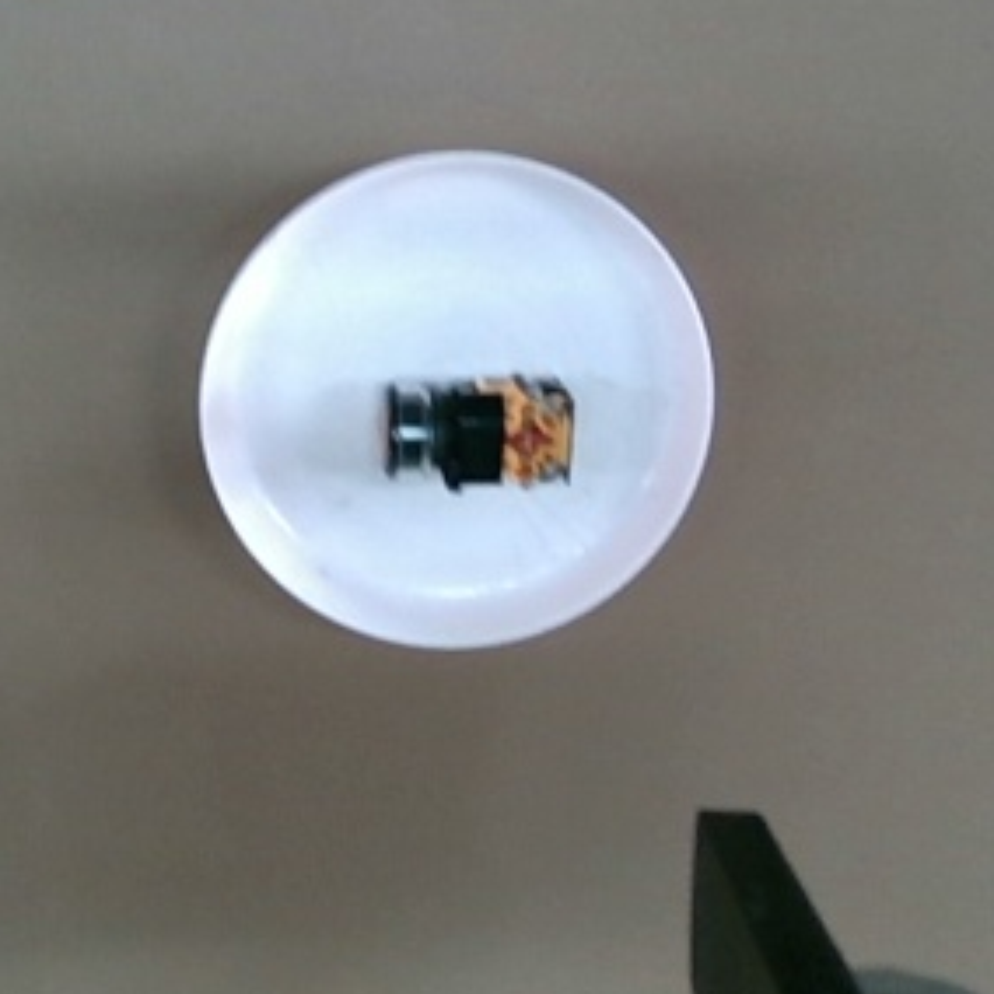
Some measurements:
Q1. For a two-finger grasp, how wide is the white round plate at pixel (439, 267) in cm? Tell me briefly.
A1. Just about 18.6 cm.

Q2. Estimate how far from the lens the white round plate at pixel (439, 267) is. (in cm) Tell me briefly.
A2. 48.9 cm or so.

